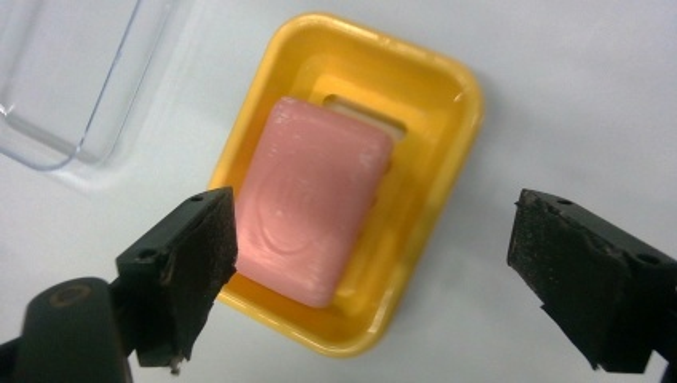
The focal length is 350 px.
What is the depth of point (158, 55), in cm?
19.1
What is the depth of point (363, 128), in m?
0.13
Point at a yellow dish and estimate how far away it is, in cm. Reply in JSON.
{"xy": [435, 96], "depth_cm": 14.7}
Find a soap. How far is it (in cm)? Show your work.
Location: (312, 211)
Edges: (268, 288), (339, 112)
Size in pixels = √((339 - 268)² + (288 - 112)²) = 190 px
Real size ≈ 7.6 cm
Distance from the camera = focal length × real size / size in pixels = 350 × 7.6 / 190 = 14.0 cm
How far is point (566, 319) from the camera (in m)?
0.08
